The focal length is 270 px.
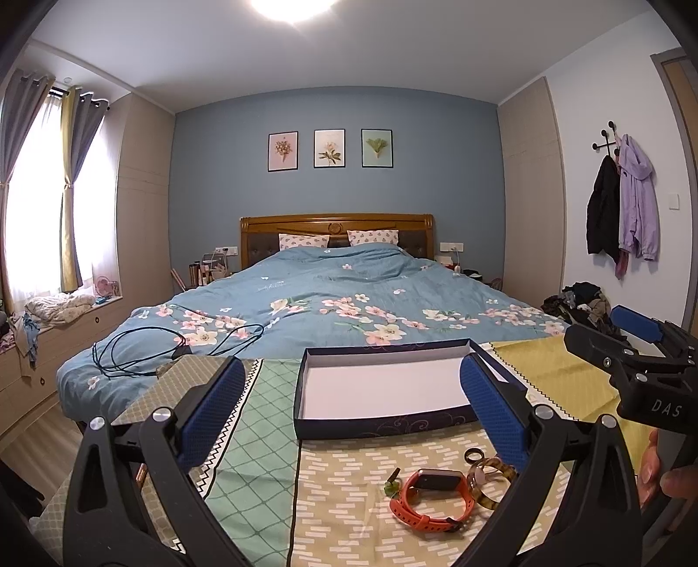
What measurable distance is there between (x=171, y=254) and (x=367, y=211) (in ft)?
7.083

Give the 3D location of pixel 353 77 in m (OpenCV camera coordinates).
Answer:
(0.011, -1.958, 2.040)

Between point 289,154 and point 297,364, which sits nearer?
point 297,364

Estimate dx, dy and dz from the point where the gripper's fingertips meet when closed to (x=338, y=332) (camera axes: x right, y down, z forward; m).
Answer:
(-0.034, 0.099, 0.562)

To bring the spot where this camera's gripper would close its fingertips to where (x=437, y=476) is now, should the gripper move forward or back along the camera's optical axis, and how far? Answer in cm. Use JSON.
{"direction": "forward", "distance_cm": 4.9}

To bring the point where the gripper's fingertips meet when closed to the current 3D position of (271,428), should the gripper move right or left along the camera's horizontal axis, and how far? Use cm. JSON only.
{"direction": "left", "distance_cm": 9.5}

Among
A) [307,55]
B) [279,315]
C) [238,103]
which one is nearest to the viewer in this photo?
[279,315]

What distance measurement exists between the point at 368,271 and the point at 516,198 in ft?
5.734

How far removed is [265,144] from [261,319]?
2095mm

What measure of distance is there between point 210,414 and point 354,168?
2.553m

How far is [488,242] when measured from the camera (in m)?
2.531

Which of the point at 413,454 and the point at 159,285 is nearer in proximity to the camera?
the point at 413,454

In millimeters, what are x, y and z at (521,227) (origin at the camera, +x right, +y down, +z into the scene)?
(1647, -526, 2201)

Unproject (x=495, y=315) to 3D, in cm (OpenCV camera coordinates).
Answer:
(54.5, 13.3, 91.4)

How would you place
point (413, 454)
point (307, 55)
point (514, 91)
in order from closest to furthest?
1. point (413, 454)
2. point (307, 55)
3. point (514, 91)

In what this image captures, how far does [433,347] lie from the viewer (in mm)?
452

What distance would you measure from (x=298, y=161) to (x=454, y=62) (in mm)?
1738

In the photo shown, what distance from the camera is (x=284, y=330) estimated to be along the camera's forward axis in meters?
0.706

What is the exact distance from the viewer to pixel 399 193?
242.6 centimetres

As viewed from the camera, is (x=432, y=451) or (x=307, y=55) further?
(x=307, y=55)

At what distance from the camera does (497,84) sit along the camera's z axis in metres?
1.791

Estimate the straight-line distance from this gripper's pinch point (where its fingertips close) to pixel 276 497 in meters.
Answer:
0.178

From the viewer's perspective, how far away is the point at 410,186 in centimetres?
241.4

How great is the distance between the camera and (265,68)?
1.737m

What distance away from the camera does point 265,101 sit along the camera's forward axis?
87.41 inches

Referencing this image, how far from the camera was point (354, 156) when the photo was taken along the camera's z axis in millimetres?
2354

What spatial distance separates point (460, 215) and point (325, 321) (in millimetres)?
2214
